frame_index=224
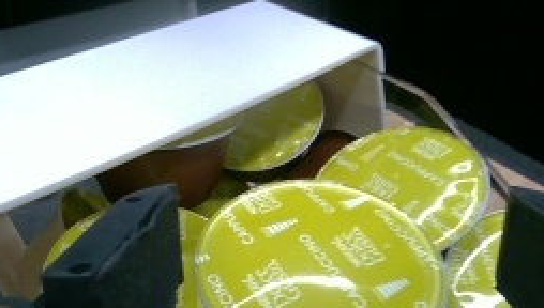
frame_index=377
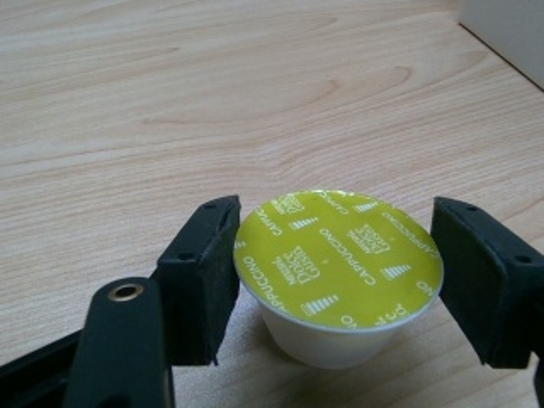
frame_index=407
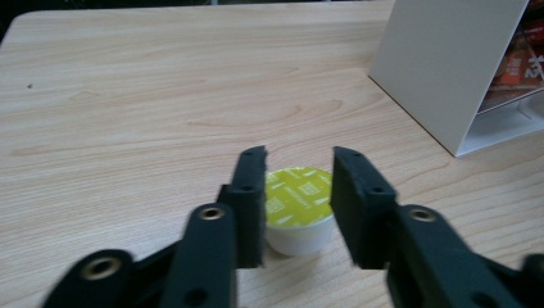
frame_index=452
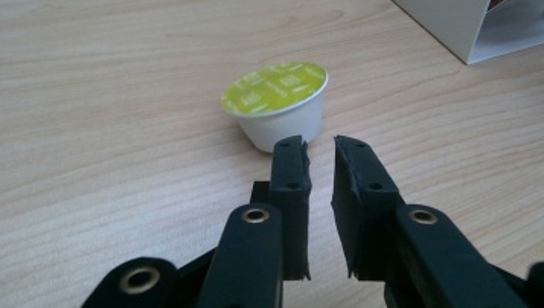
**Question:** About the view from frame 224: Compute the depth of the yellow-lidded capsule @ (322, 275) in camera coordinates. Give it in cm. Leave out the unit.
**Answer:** 9.3

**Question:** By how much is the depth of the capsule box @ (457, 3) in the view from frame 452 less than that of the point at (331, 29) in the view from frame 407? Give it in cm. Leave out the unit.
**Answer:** 14.7

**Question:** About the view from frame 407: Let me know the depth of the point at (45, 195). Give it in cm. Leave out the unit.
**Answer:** 17.0

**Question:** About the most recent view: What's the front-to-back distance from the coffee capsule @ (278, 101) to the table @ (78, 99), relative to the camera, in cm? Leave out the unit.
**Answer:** 4.1

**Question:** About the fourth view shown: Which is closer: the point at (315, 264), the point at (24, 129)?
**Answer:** point at (315, 264)

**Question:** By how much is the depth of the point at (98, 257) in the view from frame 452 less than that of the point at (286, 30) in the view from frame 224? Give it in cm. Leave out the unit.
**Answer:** 2.9

